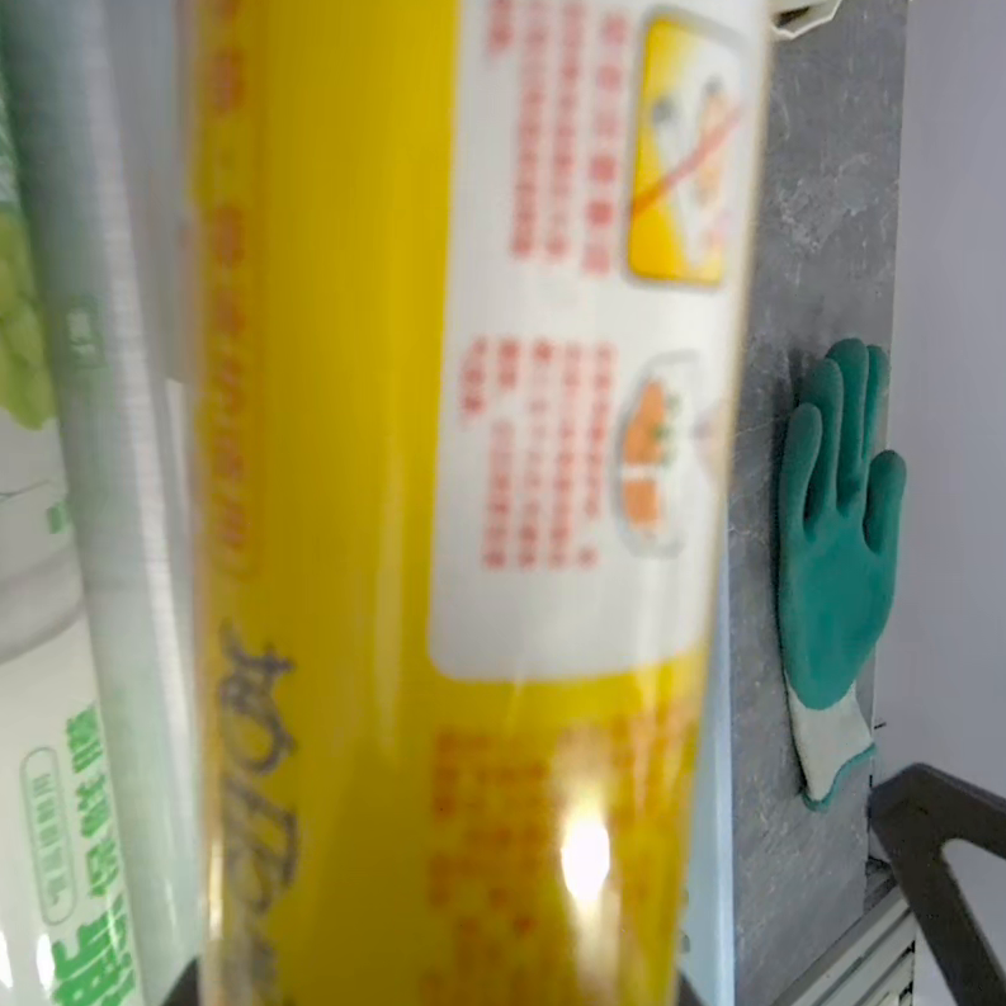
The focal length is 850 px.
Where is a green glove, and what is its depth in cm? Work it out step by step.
Location: (839, 505)
Endpoints: (810, 800), (857, 340)
Size in the image = √((857 − 810)² + (800 − 340)²) = 462 px
True size ≈ 22.7 cm
Distance = focal length × true size / size in the image = 850 × 22.7 / 462 = 41.8 cm
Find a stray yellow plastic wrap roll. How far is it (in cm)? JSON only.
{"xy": [475, 66], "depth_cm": 5.1}
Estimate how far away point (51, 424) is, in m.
0.156
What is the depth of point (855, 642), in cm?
46.0
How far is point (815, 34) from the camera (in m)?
0.419
